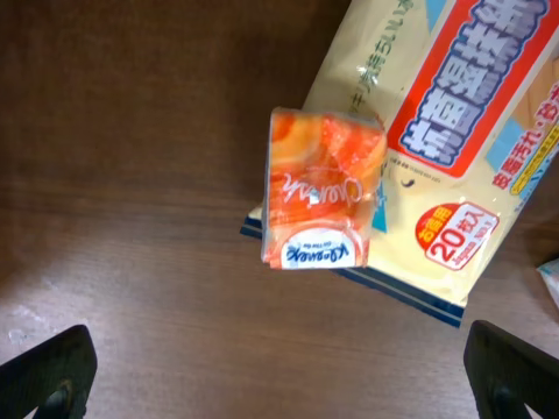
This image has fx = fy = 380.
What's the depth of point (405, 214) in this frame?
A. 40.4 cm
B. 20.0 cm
B. 20.0 cm
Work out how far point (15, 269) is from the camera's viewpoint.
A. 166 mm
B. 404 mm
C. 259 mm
C. 259 mm
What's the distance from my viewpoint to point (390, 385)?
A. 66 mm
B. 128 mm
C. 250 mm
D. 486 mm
C. 250 mm
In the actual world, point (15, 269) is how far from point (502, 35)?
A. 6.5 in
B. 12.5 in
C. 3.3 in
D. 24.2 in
B. 12.5 in
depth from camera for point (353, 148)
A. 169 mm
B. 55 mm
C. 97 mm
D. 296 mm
A. 169 mm
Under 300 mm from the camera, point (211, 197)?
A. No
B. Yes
B. Yes
